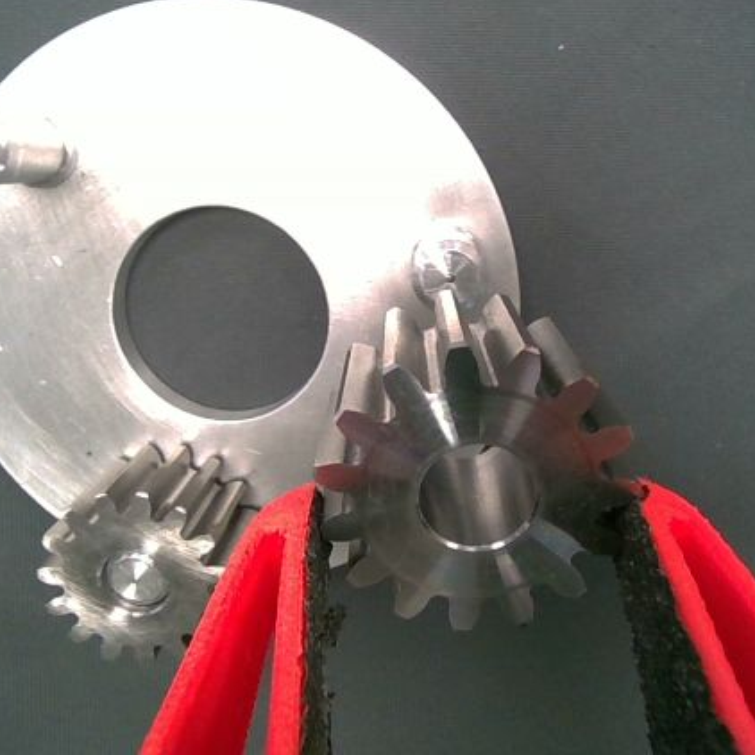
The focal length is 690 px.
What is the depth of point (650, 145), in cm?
15.9
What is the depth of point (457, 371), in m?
0.086
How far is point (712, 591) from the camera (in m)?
0.076
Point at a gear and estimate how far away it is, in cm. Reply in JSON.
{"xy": [462, 446], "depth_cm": 8.6}
